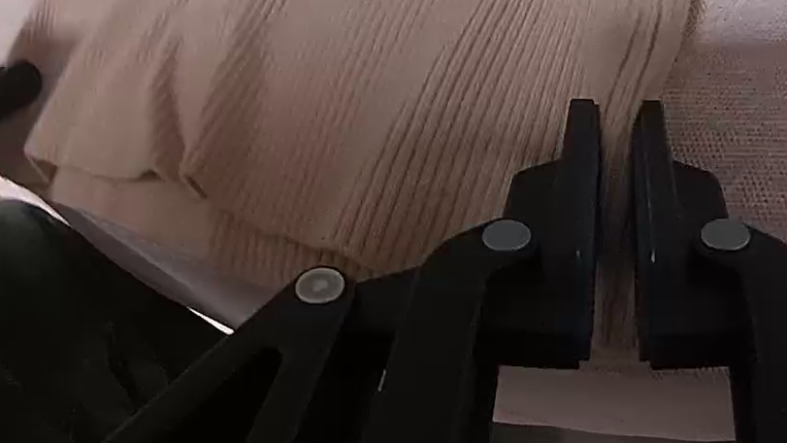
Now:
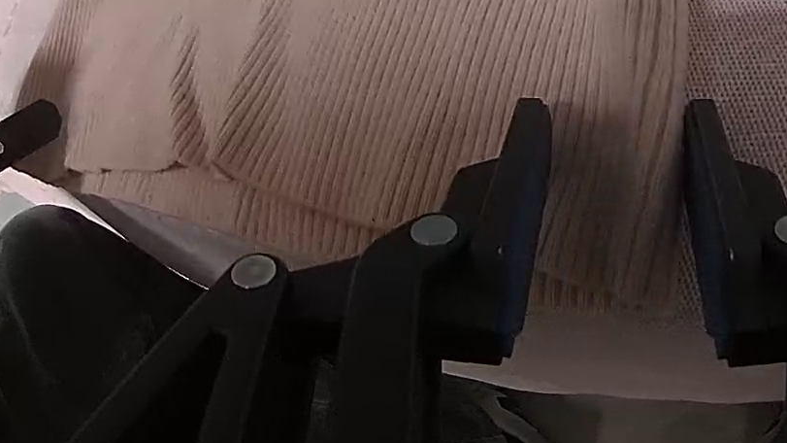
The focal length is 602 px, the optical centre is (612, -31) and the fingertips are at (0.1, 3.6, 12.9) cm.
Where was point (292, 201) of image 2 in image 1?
[263, 224]
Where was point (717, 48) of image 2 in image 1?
[732, 101]
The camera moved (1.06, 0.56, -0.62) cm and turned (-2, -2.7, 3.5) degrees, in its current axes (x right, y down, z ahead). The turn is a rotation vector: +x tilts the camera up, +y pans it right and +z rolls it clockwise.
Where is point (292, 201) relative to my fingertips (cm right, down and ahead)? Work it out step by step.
In image 1: (263, 224)
Lens distortion: too large to triangulate
Depth ≈ 13.5 cm
Right of the camera ≈ -8.5 cm
Down from the camera ≈ 6.2 cm
From the fingertips = (right, down, depth) - fingertips = (-8.5, 6.2, 13.5) - (0.1, 3.6, 12.9) = (-8.6, 2.6, 0.6) cm
Would closing now pinch that exact spot? no
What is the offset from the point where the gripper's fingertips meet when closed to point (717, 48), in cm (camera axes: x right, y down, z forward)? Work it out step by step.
In image 1: (732, 101)
Lens distortion: small
Without the rotation = (732, 101) rotated by (2, 2.7, -3.5) degrees = (768, 72)
Shift in x = 768 - 717 = 51 px
Pixels from centre = 768 - 612 = 156 px
Depth = (focal length × move right - pixels from centre × move ahead) / shift = (602 × 1.06 - 156 × (-0.62)) / 51 = (638.12 - (-96.72)) / 51 = 734.84 / 51 = 14.4 cm
Right of the camera = (x - centre x) × depth / focal length = (717 - 612) × 14.4 / 602 = 2.5 cm
Down from the camera = (y - centre y) × depth / focal length = (48 - (-31)) × 14.4 / 602 = 1.9 cm
From the fingertips = (right, down, depth) - fingertips = (2.5, 1.9, 14.4) - (0.1, 3.6, 12.9) = (2.4, -1.7, 1.5) cm
Would closing now pinch that exact spot? no
